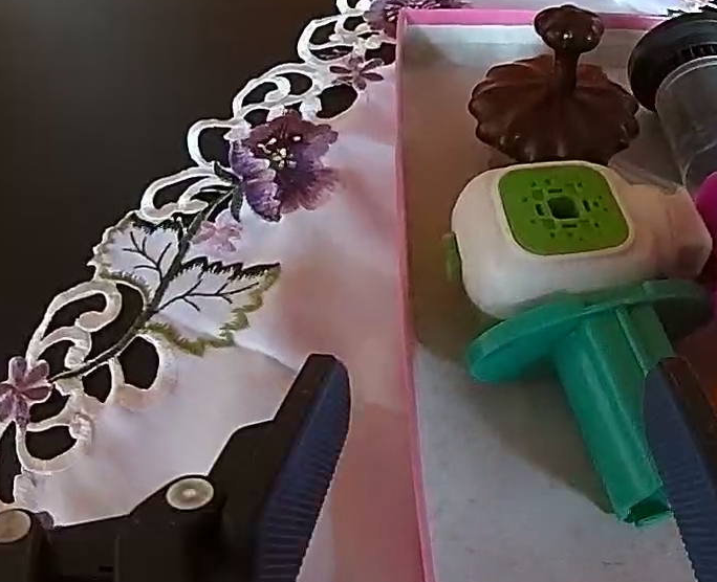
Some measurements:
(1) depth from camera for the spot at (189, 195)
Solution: 24.8 centimeters, roughly.
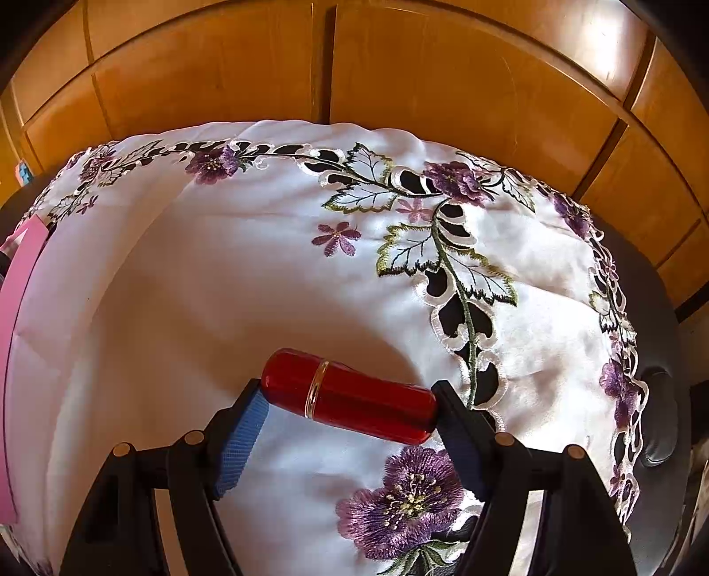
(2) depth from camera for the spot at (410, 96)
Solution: 23.1 centimeters, roughly.
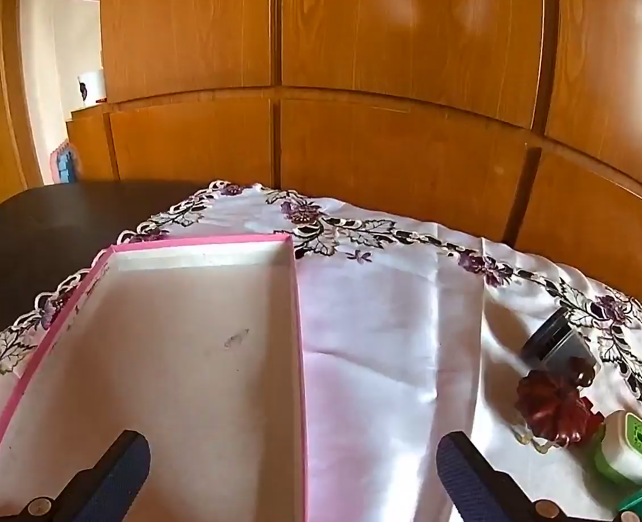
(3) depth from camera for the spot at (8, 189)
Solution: 125.8 centimeters, roughly.
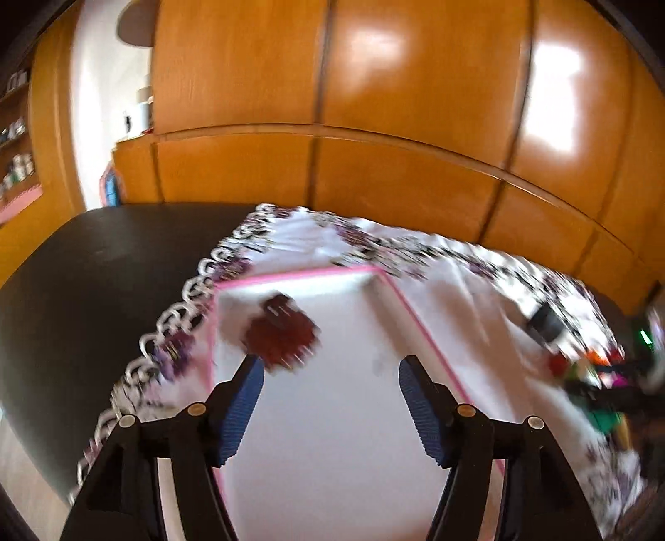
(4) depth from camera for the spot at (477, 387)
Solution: 21.1 centimeters, roughly.
